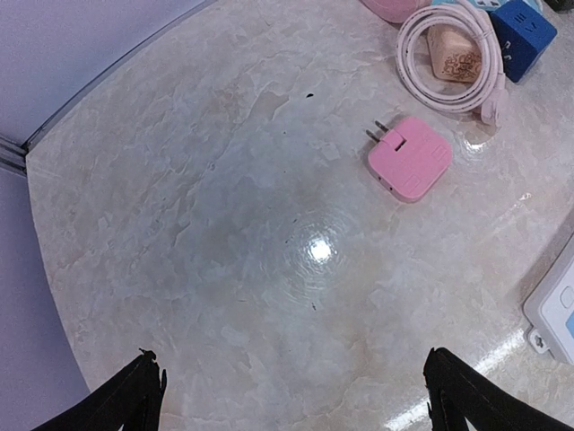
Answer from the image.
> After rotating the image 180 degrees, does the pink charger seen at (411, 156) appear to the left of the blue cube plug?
no
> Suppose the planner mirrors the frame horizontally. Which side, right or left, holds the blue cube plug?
left
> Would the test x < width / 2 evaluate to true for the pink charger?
no
